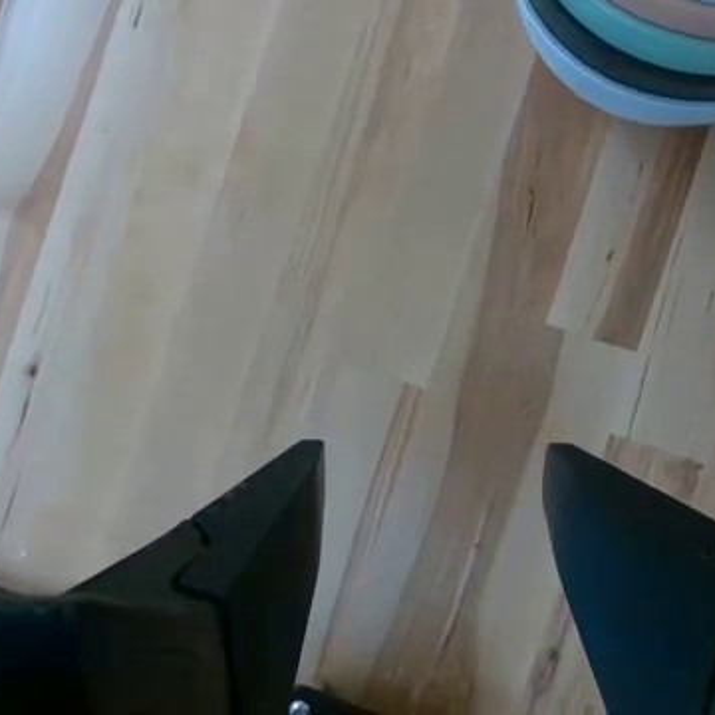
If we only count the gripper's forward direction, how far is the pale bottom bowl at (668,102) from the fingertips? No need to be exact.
About 14 cm, forward only.
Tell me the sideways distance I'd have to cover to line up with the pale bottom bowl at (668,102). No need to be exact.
Something like 8 cm right.
